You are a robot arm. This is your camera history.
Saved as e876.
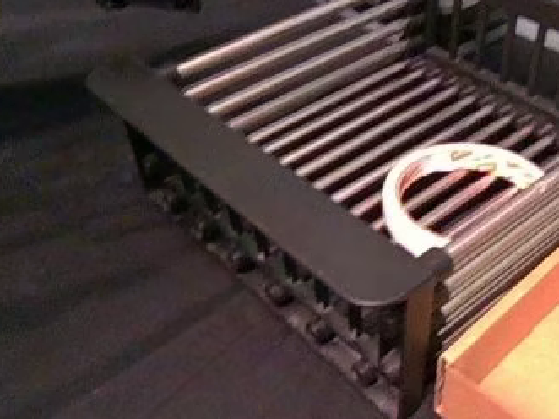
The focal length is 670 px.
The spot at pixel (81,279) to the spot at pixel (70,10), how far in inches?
13.8 inches
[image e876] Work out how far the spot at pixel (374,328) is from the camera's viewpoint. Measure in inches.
11.6 inches
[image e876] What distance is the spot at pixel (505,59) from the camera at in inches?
17.1 inches
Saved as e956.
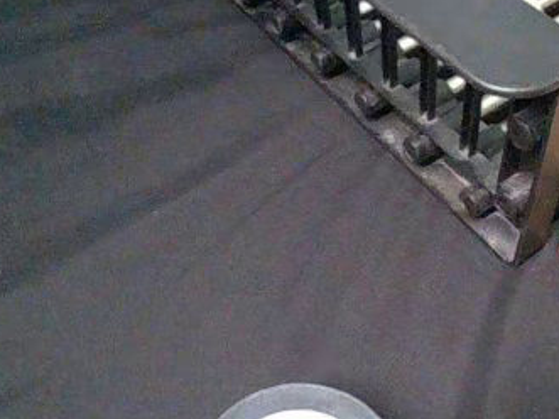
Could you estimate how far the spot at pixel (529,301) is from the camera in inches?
8.3 inches
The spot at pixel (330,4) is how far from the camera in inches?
11.9 inches
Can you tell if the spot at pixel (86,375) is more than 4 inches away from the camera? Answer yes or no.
Yes
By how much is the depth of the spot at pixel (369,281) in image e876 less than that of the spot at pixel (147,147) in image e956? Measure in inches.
2.6 inches
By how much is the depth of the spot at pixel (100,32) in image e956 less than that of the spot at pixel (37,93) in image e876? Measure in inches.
7.2 inches
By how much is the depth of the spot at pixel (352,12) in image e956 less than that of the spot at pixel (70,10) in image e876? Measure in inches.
14.7 inches
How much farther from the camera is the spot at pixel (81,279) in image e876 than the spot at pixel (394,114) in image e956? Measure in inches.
3.9 inches
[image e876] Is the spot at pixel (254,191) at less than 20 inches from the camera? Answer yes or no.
Yes
